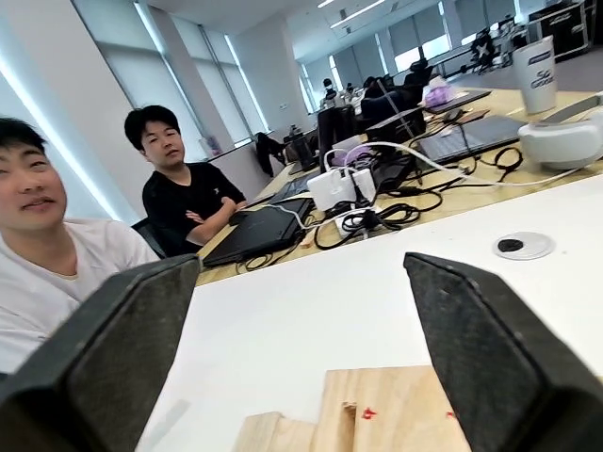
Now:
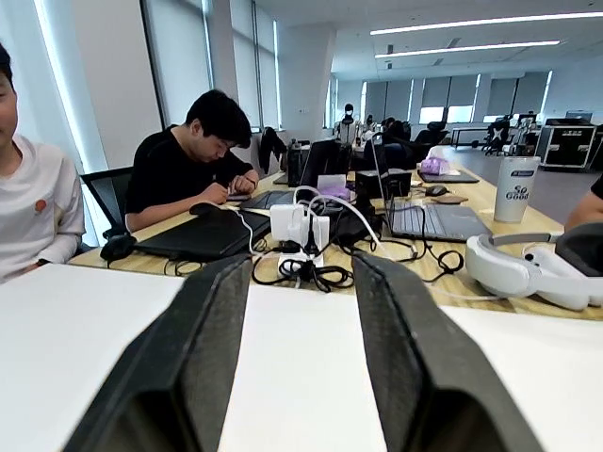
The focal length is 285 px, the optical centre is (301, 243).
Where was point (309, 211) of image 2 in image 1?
[347, 169]
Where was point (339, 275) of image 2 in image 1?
[403, 212]
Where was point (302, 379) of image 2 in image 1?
hidden
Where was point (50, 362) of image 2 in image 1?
[183, 369]
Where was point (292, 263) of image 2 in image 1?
[352, 218]
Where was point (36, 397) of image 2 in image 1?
[188, 398]
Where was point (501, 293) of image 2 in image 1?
[577, 163]
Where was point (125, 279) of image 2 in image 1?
[206, 289]
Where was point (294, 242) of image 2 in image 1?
[344, 201]
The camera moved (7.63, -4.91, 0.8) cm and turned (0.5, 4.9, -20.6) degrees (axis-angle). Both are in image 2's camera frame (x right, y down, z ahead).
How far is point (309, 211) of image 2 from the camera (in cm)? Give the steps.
Match in image 1: (347, 169)
Lens distortion: small
With the camera's turn undone = (347, 169) rotated by (-0.5, -4.9, 20.6) degrees = (345, 189)
Parallax in x = 345 - 309 = 36 px
Pixels from centre = 345 - 301 = 44 px
Depth = (focal length · move right - pixels from centre · move ahead) / parallax = (285 · 7.63 - 44 · 0.8) / 36 = (2174.55 - 35.2) / 36 = 2139.35 / 36 = 59.4 cm
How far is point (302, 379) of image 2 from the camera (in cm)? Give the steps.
Match in image 1: hidden, so can't triangulate
Estimated depth ≈ 31.8 cm
